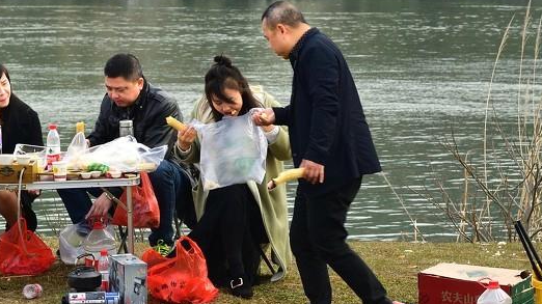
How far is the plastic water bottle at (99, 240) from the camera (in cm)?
764.5
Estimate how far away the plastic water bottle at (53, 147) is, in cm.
756.6
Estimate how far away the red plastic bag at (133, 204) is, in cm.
761.3
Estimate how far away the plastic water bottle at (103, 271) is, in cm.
712.7
